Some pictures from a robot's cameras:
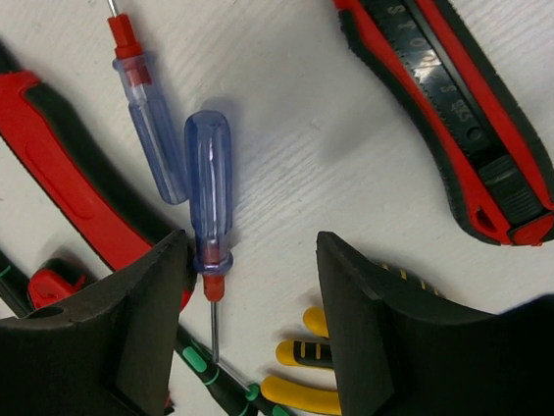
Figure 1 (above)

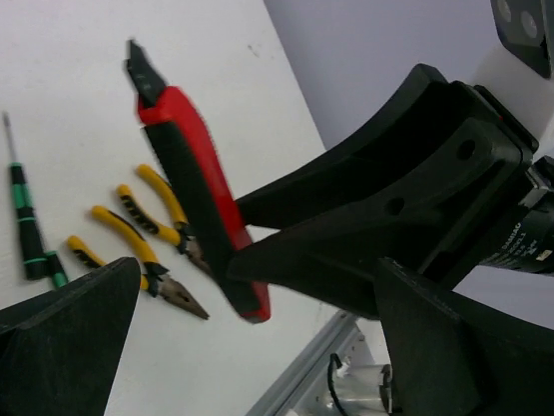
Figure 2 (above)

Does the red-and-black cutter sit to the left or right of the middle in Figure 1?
Right
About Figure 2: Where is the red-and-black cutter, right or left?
Left
